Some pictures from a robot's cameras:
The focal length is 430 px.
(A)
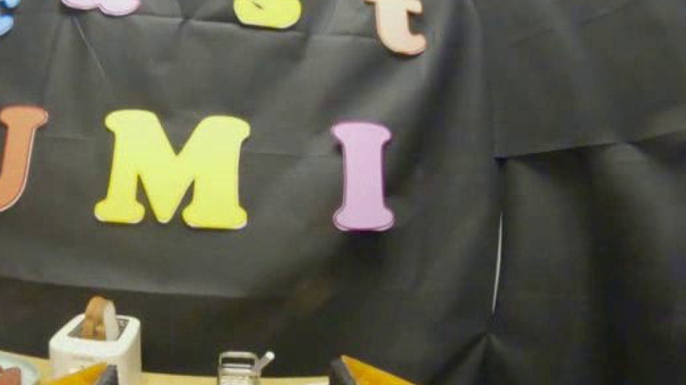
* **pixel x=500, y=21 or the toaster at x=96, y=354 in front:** The toaster at x=96, y=354.
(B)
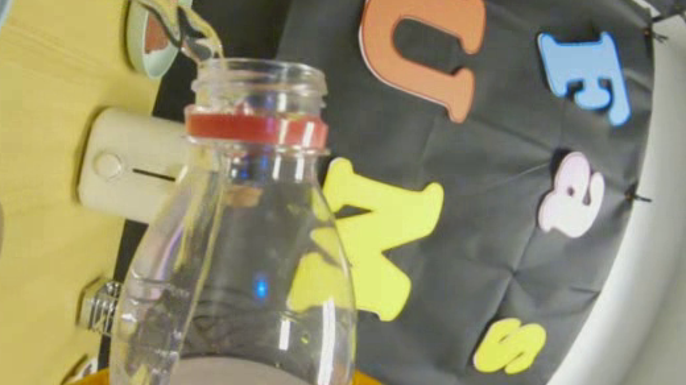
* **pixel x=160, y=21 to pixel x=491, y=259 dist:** 36.9 inches.
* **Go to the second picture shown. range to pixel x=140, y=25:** 17.8 inches.
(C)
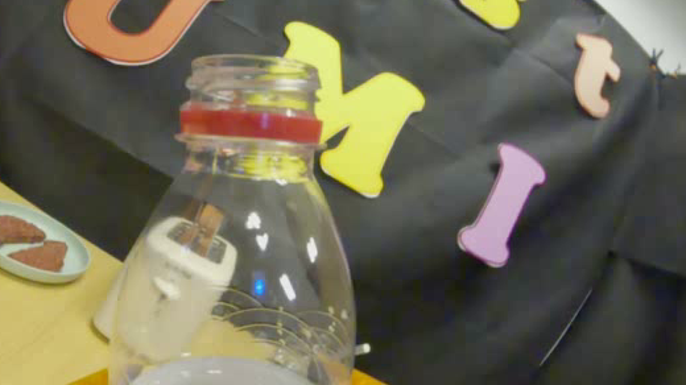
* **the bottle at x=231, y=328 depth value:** 3.3 inches.
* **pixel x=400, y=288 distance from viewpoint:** 35.8 inches.
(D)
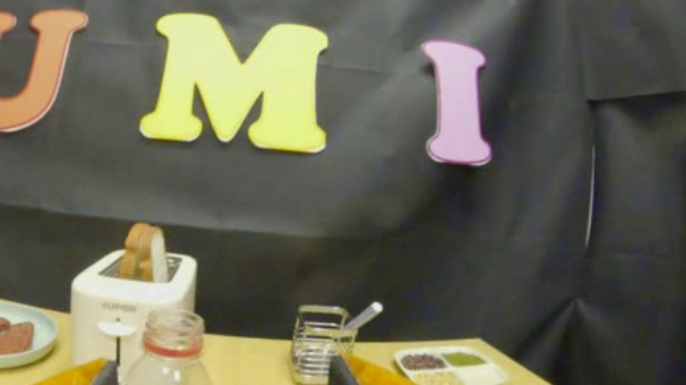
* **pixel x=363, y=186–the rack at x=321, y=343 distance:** 14.5 inches.
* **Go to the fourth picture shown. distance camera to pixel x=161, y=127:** 28.3 inches.
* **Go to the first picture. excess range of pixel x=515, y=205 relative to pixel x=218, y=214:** 9.1 inches.
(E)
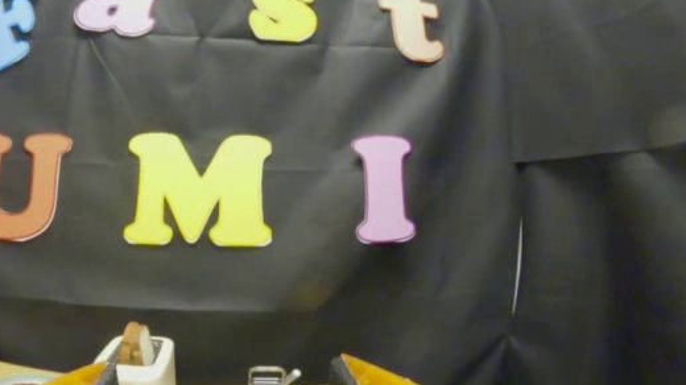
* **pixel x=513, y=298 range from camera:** 46.2 inches.
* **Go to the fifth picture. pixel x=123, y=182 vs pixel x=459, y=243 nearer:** Pixel x=123, y=182.
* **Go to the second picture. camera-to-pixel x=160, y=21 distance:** 19.3 inches.
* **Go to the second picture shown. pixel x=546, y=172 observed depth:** 41.6 inches.
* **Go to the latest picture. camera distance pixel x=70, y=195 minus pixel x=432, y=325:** -8.4 inches.
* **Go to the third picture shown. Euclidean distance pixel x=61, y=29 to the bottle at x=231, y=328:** 38.0 inches.
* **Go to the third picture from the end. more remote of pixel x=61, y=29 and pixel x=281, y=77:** Pixel x=61, y=29.
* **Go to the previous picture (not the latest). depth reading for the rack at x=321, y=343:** 20.8 inches.
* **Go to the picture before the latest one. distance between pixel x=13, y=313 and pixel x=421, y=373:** 24.0 inches.
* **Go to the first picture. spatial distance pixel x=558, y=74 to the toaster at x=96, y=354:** 50.4 inches.
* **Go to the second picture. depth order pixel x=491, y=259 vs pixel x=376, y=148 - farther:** Pixel x=491, y=259.
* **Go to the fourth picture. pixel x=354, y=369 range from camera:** 5.6 inches.
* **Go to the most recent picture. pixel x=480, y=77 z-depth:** 49.0 inches.
